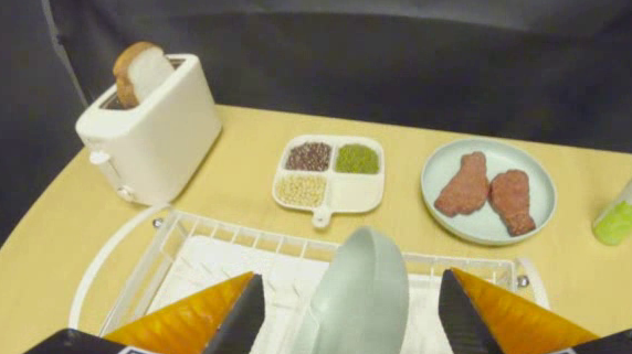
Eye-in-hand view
**Question:** How far back from the lens is the light wooden table at [623, 285]?
**Answer:** 34.5 centimeters

**Question:** Does the width of the divided white seasoning dish at [329, 173] exceed 7.9 centimeters? (Y/N)
**Answer:** Y

**Question:** Estimate the real-world distance between the divided white seasoning dish at [329, 173] and the light wooden table at [623, 285].
**Answer:** 47.8 centimeters

